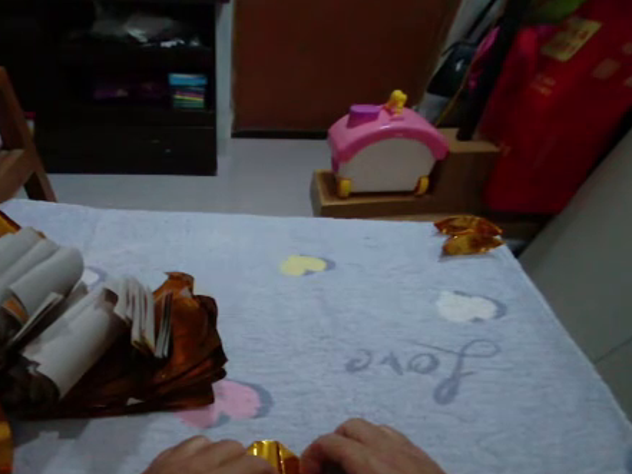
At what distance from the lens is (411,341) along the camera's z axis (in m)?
0.42

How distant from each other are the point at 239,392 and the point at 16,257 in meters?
0.21

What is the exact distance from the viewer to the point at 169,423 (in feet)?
0.94

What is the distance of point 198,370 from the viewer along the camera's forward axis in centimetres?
30.8

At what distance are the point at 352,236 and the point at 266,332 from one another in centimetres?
23.2

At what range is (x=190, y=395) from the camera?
0.30 metres

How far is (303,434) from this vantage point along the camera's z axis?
0.30 m

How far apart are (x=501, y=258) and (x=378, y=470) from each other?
0.42m

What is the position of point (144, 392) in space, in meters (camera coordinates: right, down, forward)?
(-0.126, 0.150, 0.294)

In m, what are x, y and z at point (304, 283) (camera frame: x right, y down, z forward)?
(-0.011, 0.064, 0.485)

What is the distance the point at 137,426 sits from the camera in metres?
0.28

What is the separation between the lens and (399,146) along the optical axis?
1.06m

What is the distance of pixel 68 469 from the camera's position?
0.24 meters

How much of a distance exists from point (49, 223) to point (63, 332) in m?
0.33

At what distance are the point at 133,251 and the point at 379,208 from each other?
75.9 cm

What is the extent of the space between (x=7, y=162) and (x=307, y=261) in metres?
0.73

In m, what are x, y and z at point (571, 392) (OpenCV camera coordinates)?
(0.215, 0.173, 0.385)

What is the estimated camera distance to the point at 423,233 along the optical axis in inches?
23.80
